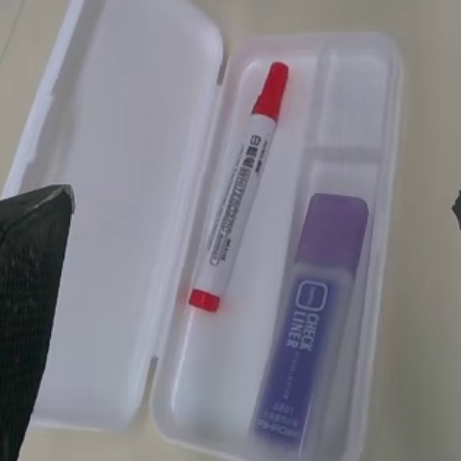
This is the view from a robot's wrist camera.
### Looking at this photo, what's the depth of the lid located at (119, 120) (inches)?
I'd say 10.2in.

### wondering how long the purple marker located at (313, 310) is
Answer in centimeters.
Estimated 10.6cm.

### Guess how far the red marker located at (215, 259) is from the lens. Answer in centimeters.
Approximately 26.8cm.

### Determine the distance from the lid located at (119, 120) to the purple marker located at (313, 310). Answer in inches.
They're about 4.6in apart.

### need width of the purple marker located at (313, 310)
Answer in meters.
About 0.027m.

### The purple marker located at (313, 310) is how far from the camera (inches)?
9.8in or so.

